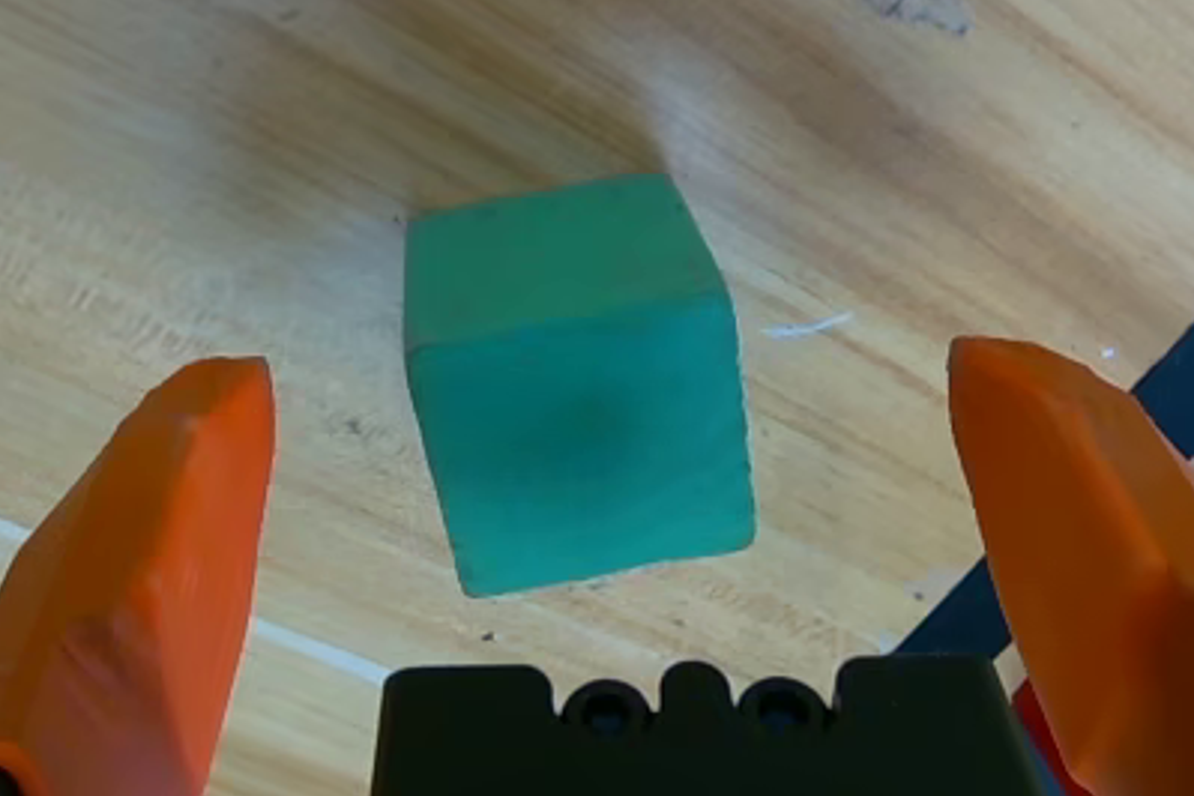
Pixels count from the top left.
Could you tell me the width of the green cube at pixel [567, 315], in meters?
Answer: 0.040 m.
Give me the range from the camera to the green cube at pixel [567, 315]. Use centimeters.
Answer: 14.2 cm.
